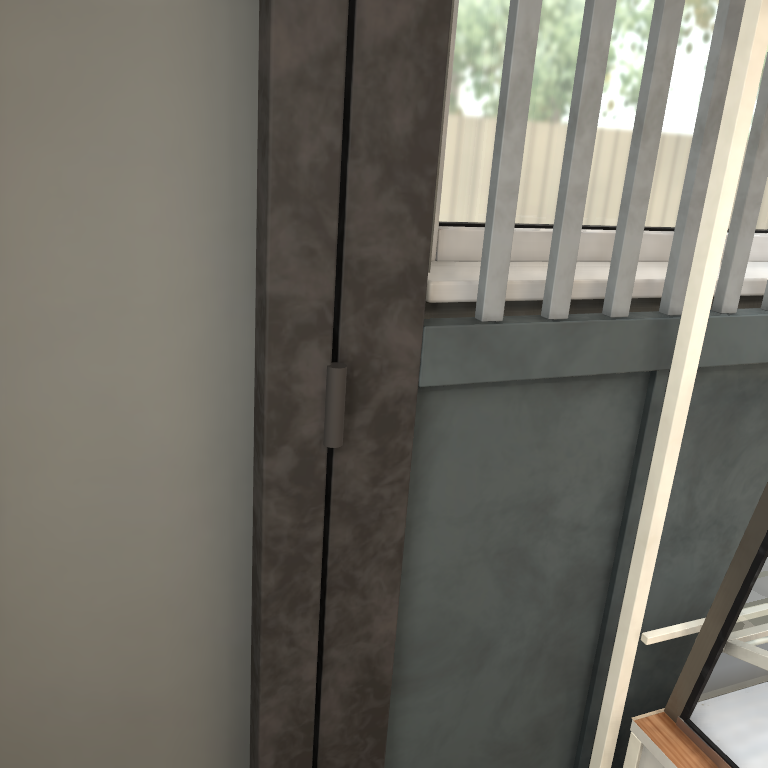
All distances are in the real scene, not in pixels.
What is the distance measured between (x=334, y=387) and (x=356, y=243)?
6.58 inches

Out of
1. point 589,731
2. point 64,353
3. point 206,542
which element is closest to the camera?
point 64,353

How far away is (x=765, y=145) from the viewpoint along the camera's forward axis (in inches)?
40.31

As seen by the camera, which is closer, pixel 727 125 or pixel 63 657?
pixel 727 125

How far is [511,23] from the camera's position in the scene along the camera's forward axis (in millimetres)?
838

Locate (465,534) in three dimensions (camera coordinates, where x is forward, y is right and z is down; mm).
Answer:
(1069, 119, 219)

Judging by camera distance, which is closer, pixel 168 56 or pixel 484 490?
pixel 168 56

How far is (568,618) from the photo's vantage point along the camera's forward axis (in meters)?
1.21

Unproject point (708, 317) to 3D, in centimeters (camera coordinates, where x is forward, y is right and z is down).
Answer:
(98.2, 43.4, -8.9)

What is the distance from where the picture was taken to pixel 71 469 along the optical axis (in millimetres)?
928

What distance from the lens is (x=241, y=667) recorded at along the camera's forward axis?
1127mm

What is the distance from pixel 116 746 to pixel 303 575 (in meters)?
0.44

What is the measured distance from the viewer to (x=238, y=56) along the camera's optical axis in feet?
2.78

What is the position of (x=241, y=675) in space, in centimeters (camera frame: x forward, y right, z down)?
(113.2, -22.0, 44.9)

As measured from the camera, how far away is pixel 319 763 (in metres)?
1.07

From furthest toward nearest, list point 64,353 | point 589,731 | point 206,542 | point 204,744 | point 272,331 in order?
point 589,731, point 204,744, point 206,542, point 64,353, point 272,331

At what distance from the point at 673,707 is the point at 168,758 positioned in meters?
0.80

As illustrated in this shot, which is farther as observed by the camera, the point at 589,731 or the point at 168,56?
the point at 589,731

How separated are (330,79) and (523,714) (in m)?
1.05

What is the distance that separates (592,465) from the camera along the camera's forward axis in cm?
112.1

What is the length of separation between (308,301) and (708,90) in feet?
1.99

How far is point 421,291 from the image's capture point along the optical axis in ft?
2.90

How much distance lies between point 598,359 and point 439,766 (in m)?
0.72
